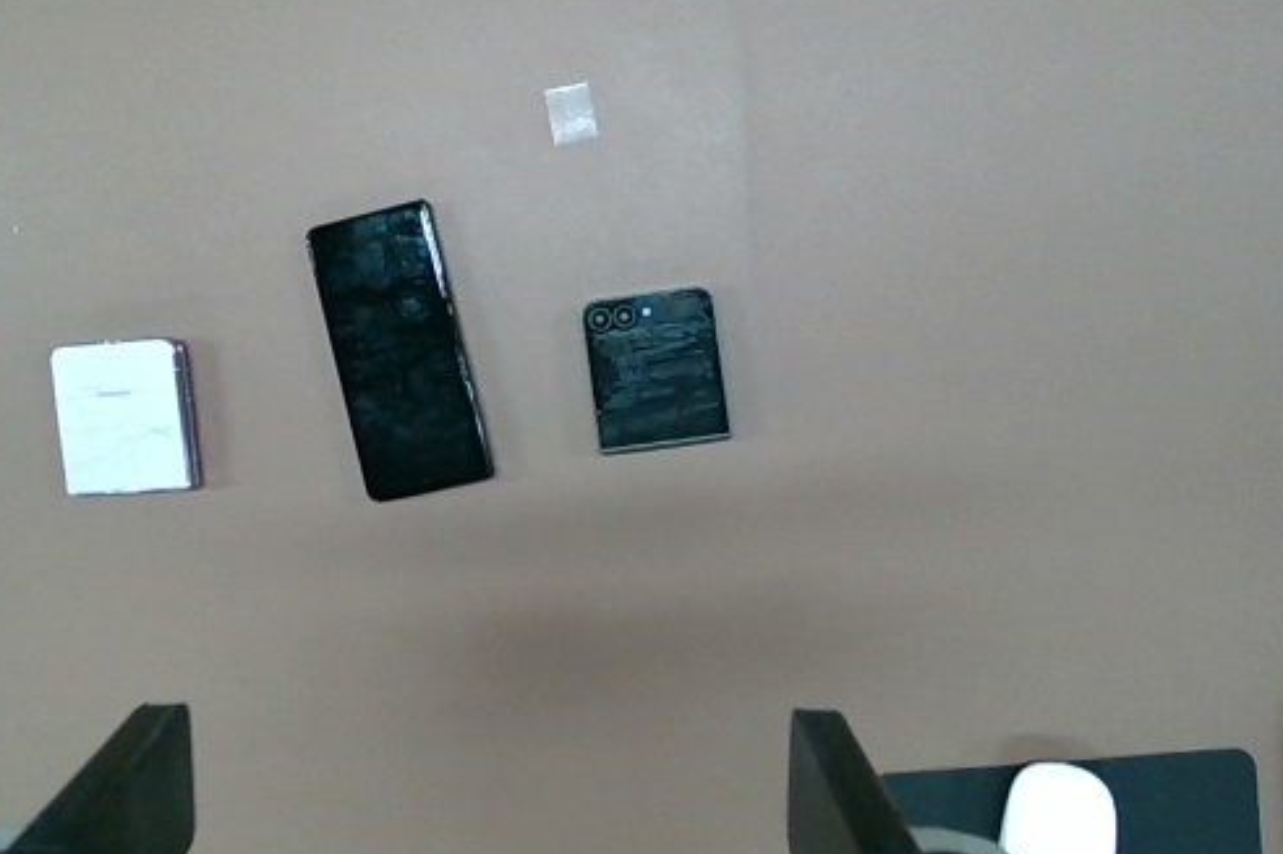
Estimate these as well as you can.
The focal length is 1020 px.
> Where in the image do you see a flip phone, and how far from the camera (in inches)?
(654, 372), 22 in
